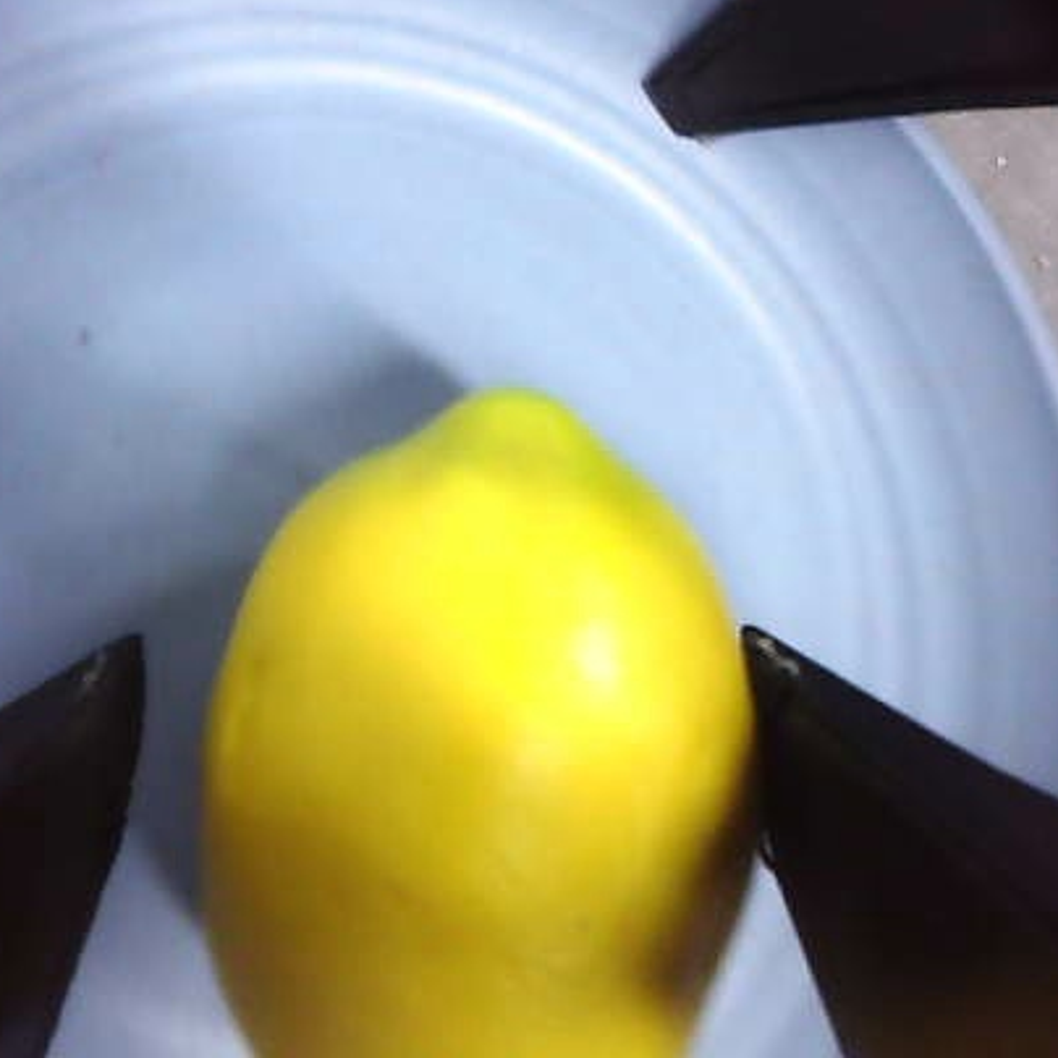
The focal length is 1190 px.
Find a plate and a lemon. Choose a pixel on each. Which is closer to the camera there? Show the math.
Plate: pixel (82, 182), depth ~ 14.3 cm
Lemon: pixel (483, 729), depth ~ 9.0 cm
Depths: 9.0 < 14.3
Closer: lemon
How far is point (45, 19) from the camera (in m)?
0.136
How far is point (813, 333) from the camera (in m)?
0.166
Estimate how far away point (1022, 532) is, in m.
0.163
